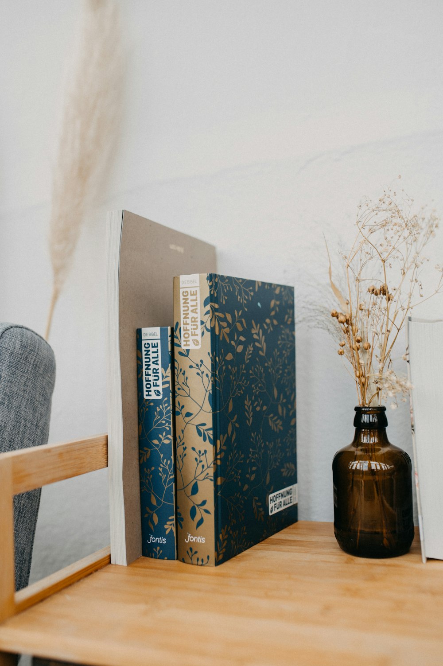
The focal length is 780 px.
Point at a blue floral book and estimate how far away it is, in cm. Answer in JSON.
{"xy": [234, 415], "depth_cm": 60.7}
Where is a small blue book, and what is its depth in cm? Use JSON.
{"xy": [157, 442], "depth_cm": 60.9}
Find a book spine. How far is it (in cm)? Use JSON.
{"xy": [194, 419], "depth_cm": 59.4}
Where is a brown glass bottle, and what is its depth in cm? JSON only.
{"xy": [372, 491], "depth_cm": 58.8}
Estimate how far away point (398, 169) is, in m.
0.70
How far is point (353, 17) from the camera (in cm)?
72.3
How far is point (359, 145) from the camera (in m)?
0.72
